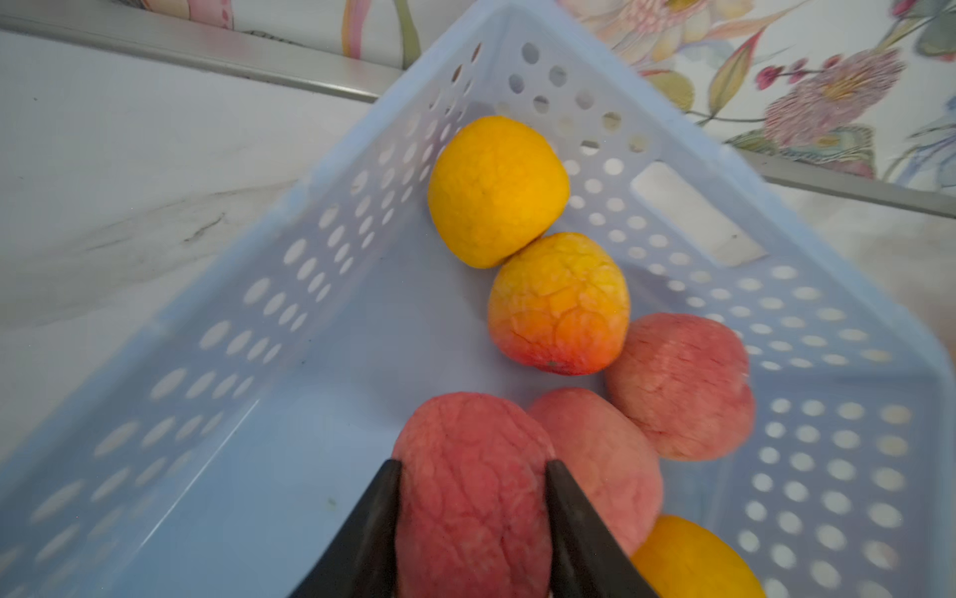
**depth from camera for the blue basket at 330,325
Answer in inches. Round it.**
Roughly 6 inches from the viewpoint.

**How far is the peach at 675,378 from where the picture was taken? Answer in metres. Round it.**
Its depth is about 0.14 metres.

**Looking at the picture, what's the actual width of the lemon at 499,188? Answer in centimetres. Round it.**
Looks like 6 centimetres.

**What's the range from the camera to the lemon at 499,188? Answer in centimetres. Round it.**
13 centimetres from the camera.

